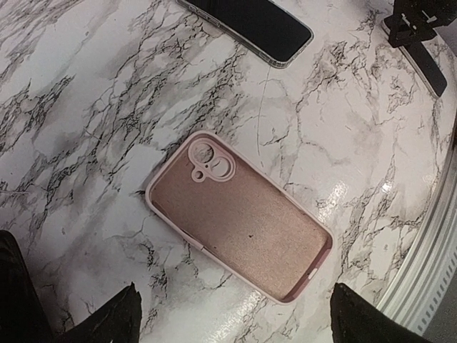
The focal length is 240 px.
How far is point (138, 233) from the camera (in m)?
0.176
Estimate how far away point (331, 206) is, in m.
0.206
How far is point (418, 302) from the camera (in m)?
0.211
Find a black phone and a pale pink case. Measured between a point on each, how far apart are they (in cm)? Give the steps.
Black phone: pixel (268, 30), depth ~ 21.5 cm
Pale pink case: pixel (210, 194), depth ~ 18.9 cm
Gap in the image plane ~ 17.3 cm
Depth gap = 21.5 - 18.9 = 2.6 cm
Straight-line distance = sqrt(gap in the image plane**2 + depth gap**2) = sqrt(17.3**2 + 2.6**2) = 17.5 cm
